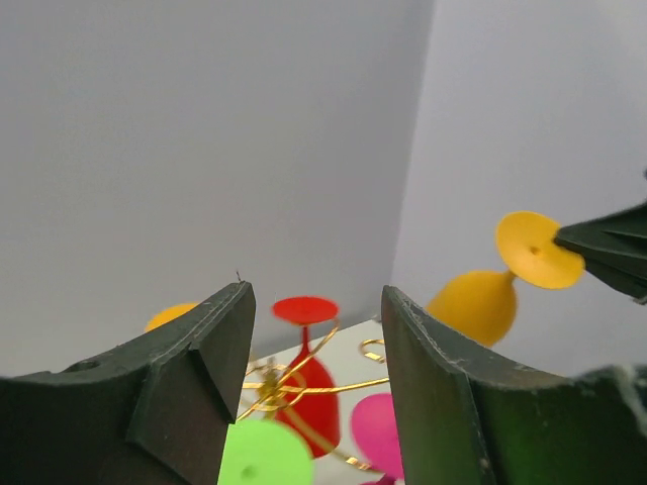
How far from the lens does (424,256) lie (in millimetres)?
1005

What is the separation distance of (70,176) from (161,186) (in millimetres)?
130

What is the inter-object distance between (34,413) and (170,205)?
0.683 meters

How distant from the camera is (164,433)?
0.071 metres

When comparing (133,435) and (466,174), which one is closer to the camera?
(133,435)

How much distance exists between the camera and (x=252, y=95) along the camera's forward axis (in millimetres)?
695

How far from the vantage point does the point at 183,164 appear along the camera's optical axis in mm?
667

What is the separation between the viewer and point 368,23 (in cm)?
78.7

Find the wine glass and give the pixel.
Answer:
[486, 303]

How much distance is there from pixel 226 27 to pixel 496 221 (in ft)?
2.088

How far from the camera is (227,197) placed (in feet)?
2.421

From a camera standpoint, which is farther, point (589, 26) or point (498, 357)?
point (589, 26)

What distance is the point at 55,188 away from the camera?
1.861ft

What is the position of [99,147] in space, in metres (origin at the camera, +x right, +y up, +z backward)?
(-0.340, 0.148, -0.584)

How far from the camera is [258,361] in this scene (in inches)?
35.93

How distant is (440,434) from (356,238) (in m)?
0.915

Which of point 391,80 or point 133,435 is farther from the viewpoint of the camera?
point 391,80

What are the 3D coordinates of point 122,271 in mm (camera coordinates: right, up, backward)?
(-348, -42, -668)

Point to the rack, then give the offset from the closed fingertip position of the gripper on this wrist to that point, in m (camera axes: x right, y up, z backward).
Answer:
[303, 384], offset (-0.022, -0.138, -0.291)
